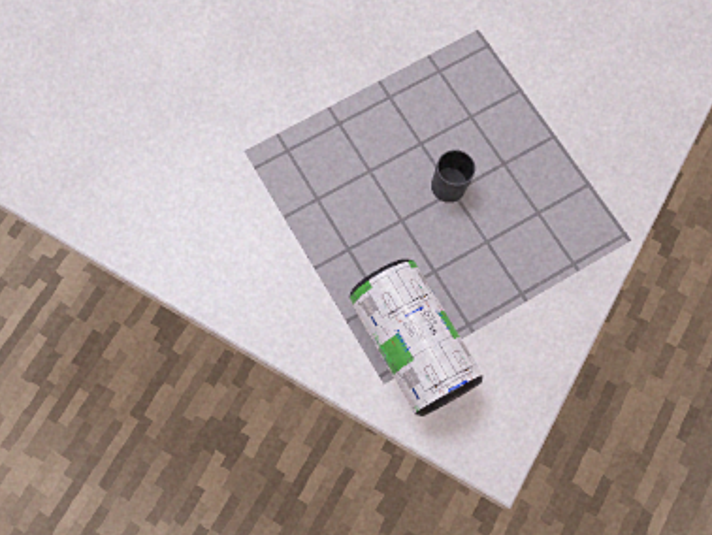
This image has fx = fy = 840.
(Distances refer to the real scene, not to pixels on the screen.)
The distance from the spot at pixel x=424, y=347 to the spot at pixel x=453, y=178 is 18.8 cm.
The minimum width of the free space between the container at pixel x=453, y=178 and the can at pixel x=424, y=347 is 7.8 cm.
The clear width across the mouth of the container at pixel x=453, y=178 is 3.2 cm.
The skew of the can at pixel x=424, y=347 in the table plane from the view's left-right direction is 61°.
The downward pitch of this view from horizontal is 73°.
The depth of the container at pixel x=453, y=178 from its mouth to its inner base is 3.7 cm.
